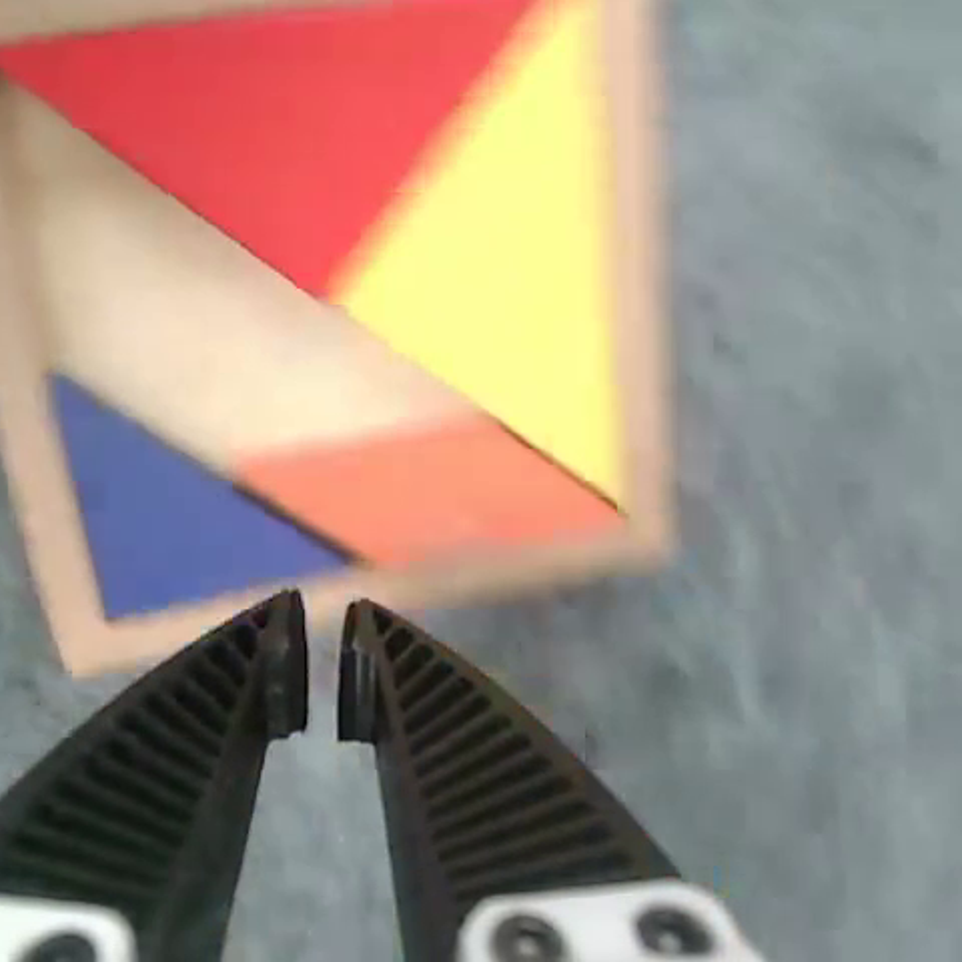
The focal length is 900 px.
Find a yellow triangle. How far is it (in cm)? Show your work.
Location: (484, 271)
Edges: (354, 261), (608, 251)
Size in the image = sqrt((608 - 354)^2 + (261 - 251)^2) = 254 px
True size: about 4.7 cm
Depth = focal length * true size / size in the image = 900 * 4.7 / 254 = 16.7 cm
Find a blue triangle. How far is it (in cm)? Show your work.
Location: (175, 536)
Edges: (106, 614), (202, 465)
Size in the image = sqrt((202 - 106)^2 + (614 - 465)^2) = 177 px
True size: about 3.4 cm
Depth = focal length * true size / size in the image = 900 * 3.4 / 177 = 17.3 cm
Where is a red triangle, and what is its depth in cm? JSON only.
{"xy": [283, 121], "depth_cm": 15.1}
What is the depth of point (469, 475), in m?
0.173
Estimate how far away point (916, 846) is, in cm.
22.4
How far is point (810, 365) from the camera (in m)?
0.187
